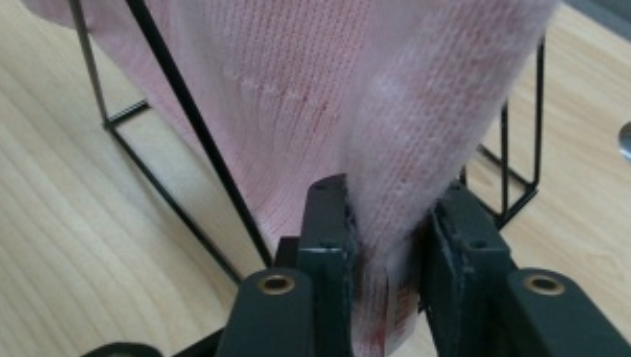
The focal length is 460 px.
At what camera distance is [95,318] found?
20.9 centimetres

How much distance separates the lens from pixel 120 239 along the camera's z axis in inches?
9.02

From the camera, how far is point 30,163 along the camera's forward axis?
25.0 cm

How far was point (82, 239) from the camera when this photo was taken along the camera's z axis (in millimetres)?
228

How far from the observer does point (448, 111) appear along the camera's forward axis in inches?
2.84

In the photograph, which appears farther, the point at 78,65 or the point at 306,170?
the point at 78,65

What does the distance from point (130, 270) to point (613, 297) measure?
0.24 meters

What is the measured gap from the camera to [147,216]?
236mm

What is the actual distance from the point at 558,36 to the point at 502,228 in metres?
0.18

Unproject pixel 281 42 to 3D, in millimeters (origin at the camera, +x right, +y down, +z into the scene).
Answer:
(-9, -37, 125)

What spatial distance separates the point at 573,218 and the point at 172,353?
0.22 meters

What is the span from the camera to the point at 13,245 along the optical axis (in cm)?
22.6

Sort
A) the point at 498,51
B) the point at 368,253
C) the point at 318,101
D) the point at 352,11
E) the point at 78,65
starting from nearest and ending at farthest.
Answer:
the point at 498,51 < the point at 368,253 < the point at 352,11 < the point at 318,101 < the point at 78,65

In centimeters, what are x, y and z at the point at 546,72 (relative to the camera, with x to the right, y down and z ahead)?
(16.1, -7.4, 30.6)

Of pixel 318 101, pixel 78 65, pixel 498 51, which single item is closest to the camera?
pixel 498 51

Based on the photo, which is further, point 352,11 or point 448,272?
point 352,11

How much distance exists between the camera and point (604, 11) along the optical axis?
1273 mm

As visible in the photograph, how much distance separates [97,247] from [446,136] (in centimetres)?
20.2

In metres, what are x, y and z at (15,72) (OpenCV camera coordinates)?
(-0.178, -0.064, 0.283)

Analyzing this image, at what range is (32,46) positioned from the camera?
0.29 m

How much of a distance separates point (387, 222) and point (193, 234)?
165 millimetres

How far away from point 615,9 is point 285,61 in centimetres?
152.7

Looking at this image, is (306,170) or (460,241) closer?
(460,241)
